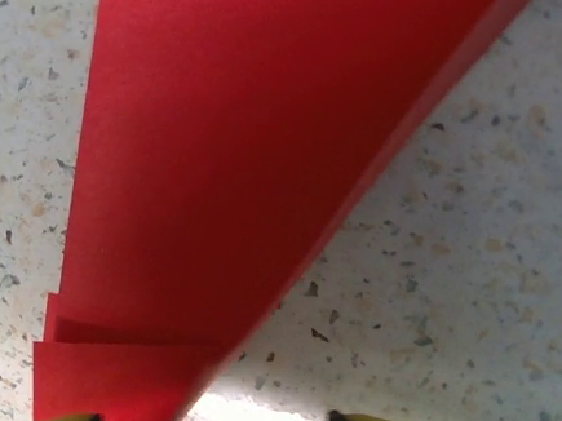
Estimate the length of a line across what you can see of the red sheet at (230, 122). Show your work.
Real span: about 6.8 cm
Edges: (99, 12), (342, 216)
Apparent span = sqrt((342 - 99)^2 + (216 - 12)^2) = 317 px
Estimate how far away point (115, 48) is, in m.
0.108
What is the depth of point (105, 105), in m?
0.111
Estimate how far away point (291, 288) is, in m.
0.110
